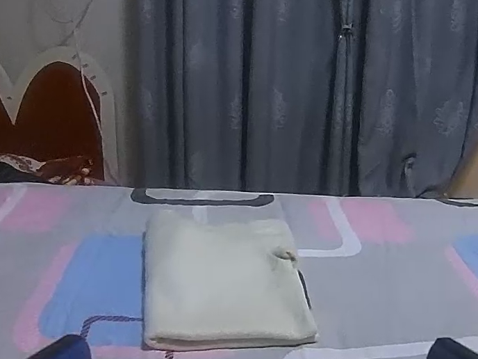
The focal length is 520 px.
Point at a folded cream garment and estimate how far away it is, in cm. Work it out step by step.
Position in the image: (226, 289)
Endpoints: (143, 280), (301, 280)
Apparent size = 301 - 143 = 158 px
Physical size ≈ 18.8 cm
Depth = focal length × physical size / apparent size = 520 × 18.8 / 158 = 61.9 cm
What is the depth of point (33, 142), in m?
1.71
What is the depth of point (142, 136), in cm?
169.5
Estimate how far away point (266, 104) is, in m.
1.67
